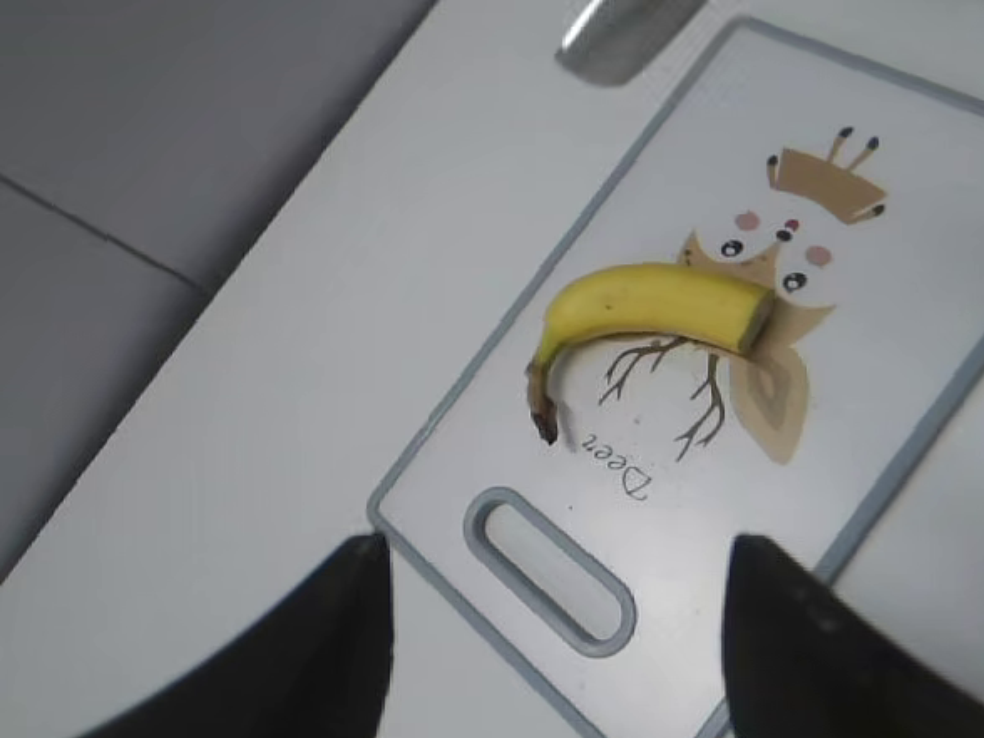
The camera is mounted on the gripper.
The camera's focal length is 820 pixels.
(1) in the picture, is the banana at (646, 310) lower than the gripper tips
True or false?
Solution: false
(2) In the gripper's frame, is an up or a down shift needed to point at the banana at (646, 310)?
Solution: down
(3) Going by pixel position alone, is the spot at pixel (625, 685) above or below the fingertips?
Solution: below
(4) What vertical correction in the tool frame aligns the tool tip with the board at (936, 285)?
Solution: down by 2.5 centimetres
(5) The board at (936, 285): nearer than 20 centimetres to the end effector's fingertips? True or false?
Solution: false
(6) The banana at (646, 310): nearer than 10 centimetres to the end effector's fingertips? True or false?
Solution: false
